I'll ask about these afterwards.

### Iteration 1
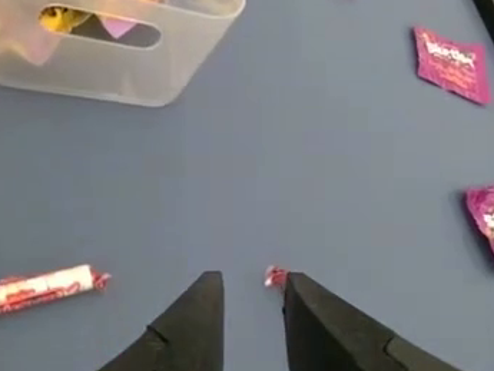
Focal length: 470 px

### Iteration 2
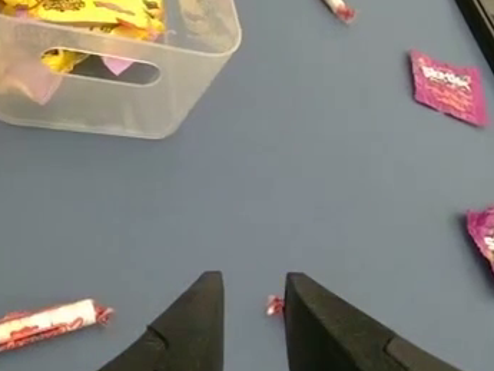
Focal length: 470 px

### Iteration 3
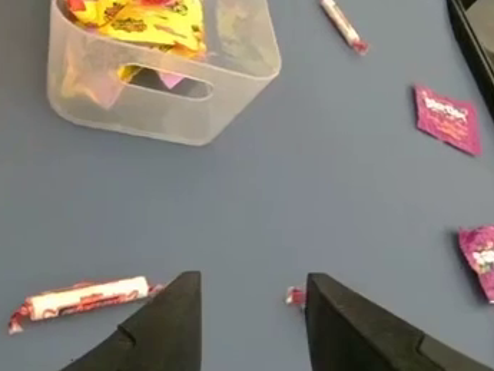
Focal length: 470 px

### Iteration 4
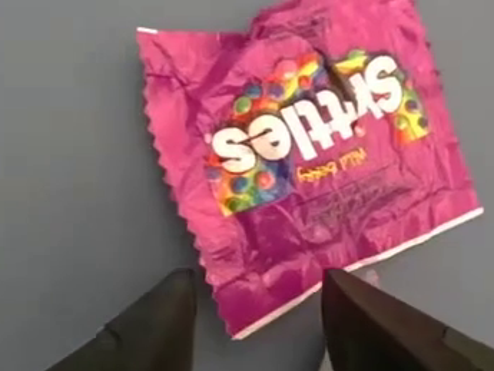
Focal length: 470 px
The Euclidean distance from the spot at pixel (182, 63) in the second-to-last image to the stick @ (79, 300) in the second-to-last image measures 14.2 cm.
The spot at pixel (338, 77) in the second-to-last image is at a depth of 48.0 cm.
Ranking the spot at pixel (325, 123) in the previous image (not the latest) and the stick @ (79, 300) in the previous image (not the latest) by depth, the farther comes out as the spot at pixel (325, 123) in the previous image (not the latest).
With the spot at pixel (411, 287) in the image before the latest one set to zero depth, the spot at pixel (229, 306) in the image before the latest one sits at -8.4 cm.
